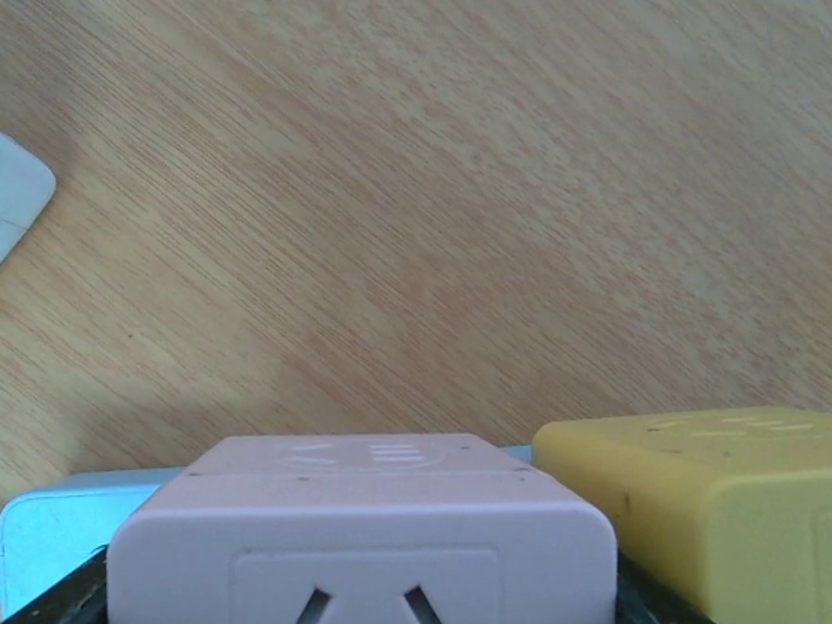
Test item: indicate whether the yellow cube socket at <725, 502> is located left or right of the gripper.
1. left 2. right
2
